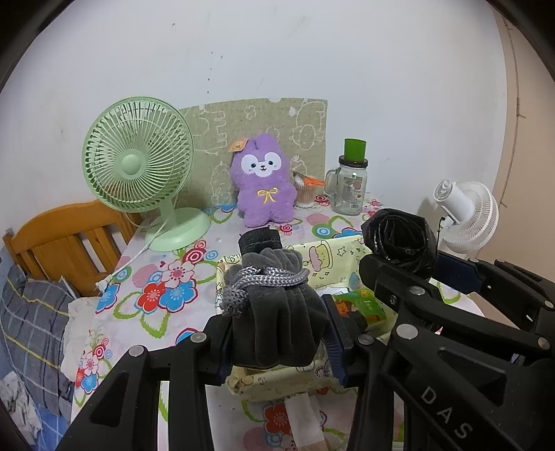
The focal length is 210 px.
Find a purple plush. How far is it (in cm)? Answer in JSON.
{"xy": [259, 171], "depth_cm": 45.1}
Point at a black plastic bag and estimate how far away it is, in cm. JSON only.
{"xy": [401, 237], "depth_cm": 9.8}
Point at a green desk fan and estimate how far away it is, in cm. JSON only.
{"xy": [137, 147], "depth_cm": 25.8}
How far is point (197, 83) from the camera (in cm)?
38.0
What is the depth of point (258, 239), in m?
0.094
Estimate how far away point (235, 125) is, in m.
0.468
